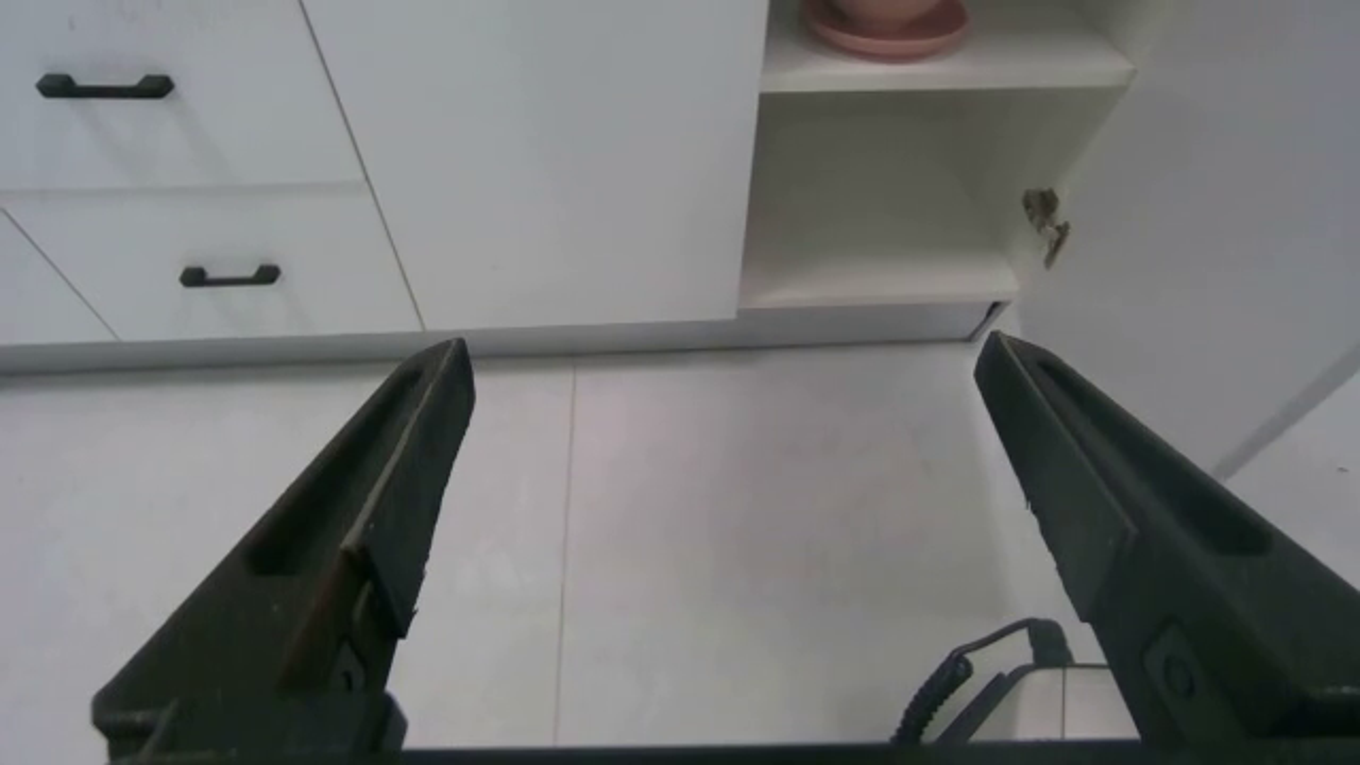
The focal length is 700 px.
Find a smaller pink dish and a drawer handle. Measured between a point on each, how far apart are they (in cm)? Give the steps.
Smaller pink dish: at (927, 35), depth ≈ 69.4 cm
Drawer handle: at (58, 86), depth ≈ 59.7 cm
Offset in the image plane ≈ 78.8 cm
Depth offset = 69.4 - 59.7 = 9.7 cm
Distance = √(offset in the image plane² + depth offset²) = √(78.8² + 9.7²) = 79.4 cm
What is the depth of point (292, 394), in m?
0.939
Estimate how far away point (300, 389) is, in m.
0.945
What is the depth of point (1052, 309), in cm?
85.2
